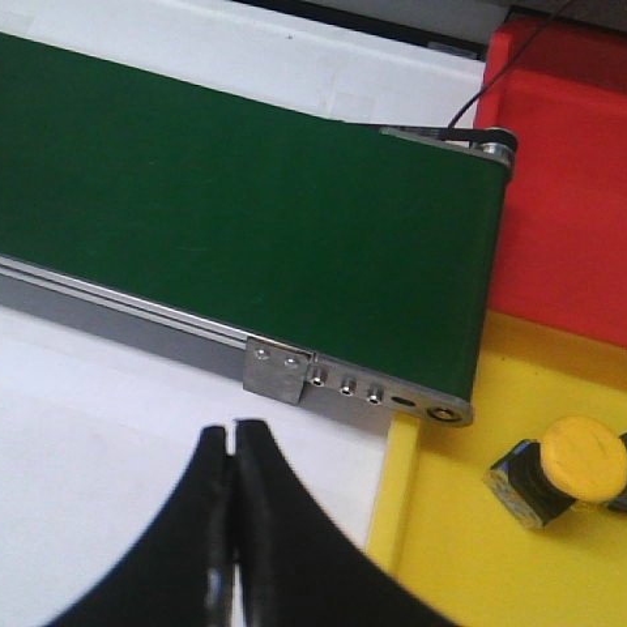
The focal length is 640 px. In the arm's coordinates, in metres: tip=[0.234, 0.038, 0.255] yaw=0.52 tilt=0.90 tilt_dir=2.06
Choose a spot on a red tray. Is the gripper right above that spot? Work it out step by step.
Red tray: at (574, 254)
Spot straight below the gripper: (227, 611)
Gap right in the image ≈ 0.229 m
Gap up in the image ≈ 0.207 m
Image right, in the arm's axes = (cos(yaw), sin(yaw)) = (cos(0.52), sin(0.52)) = (0.868, 0.497)
Image up, in the arm's axes = (-sin(yaw), cos(yaw)) = (-0.497, 0.868)
Move = gap right × image right + gap up × image up = 0.229 × (0.868, 0.497) + 0.207 × (-0.497, 0.868) = (0.096, 0.293) m
New position = tip + move = (0.234, 0.038) + (0.096, 0.293) = (0.330, 0.331) m
Distance to move = √(0.096² + 0.293²) = 0.308 m
Lined up (within 0.02 m)? 0.308 ≥ 0.02, so no
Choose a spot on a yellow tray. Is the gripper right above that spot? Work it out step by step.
Yellow tray: at (443, 536)
Spot straight below the gripper: (227, 611)
Gap right in the image ≈ 0.114 m
Gap up in the image ≈ 0.034 m
Image right, in the arm's axes = (cos(yaw), sin(yaw)) = (cos(0.52), sin(0.52)) = (0.868, 0.497)
Image up, in the arm's axes = (-sin(yaw), cos(yaw)) = (-0.497, 0.868)
Move = gap right × image right + gap up × image up = 0.114 × (0.868, 0.497) + 0.034 × (-0.497, 0.868) = (0.082, 0.086) m
New position = tip + move = (0.234, 0.038) + (0.082, 0.086) = (0.316, 0.124) m
Distance to move = √(0.082² + 0.086²) = 0.119 m
Lined up (within 0.02 m)? 0.119 ≥ 0.02, so no
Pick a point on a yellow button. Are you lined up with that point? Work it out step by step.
Yellow button: at (585, 460)
Spot straight below the gripper: (227, 611)
Gap right in the image ≈ 0.157 m
Gap up in the image ≈ 0.051 m
Image right, in the arm's axes = (cos(yaw), sin(yaw)) = (cos(0.52), sin(0.52)) = (0.868, 0.497)
Image up, in the arm's axes = (-sin(yaw), cos(yaw)) = (-0.497, 0.868)
Move = gap right × image right + gap up × image up = 0.157 × (0.868, 0.497) + 0.051 × (-0.497, 0.868) = (0.111, 0.122) m
New position = tip + move = (0.234, 0.038) + (0.111, 0.122) = (0.345, 0.160) m
Distance to move = √(0.111² + 0.122²) = 0.165 m
Lined up (within 0.02 m)? 0.165 ≥ 0.02, so no
